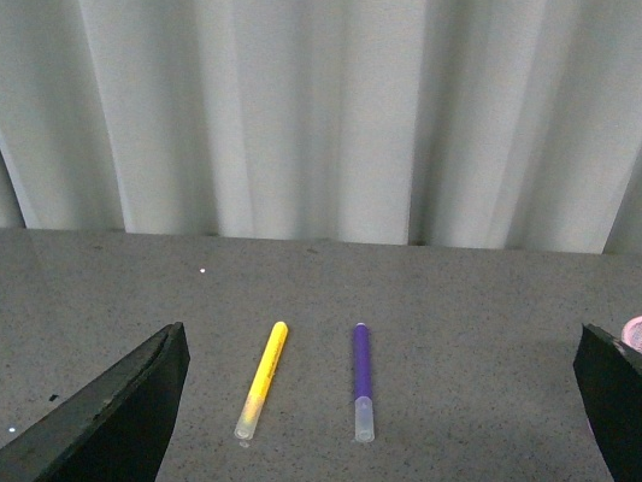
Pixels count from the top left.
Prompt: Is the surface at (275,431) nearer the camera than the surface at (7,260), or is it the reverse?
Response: Closer: the surface at (275,431)

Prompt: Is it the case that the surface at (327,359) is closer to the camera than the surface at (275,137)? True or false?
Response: true

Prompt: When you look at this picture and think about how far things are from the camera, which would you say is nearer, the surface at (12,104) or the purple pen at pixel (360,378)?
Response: I'd say the purple pen at pixel (360,378).

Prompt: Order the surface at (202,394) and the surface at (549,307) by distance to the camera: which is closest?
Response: The surface at (202,394), I think.

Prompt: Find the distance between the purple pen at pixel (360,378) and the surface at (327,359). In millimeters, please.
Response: Best guess: 47 mm.

